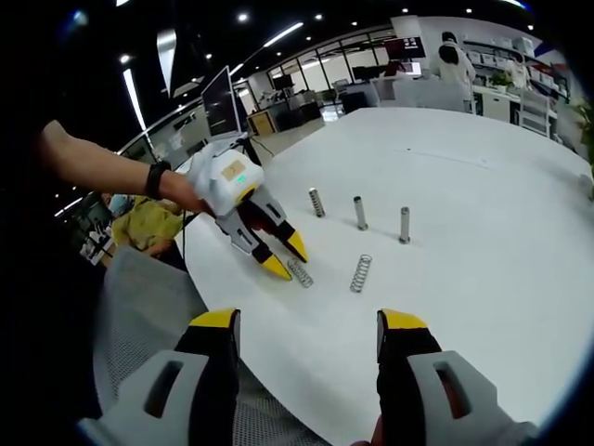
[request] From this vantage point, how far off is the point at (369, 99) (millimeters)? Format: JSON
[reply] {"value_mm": 3646}
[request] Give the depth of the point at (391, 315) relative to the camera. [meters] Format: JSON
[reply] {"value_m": 0.089}
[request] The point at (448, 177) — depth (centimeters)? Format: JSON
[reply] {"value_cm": 32.7}
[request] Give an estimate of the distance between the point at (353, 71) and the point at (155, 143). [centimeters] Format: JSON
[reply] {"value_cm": 587.5}
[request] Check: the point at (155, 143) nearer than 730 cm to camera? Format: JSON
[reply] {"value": true}
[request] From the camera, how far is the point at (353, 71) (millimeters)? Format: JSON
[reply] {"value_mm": 3927}
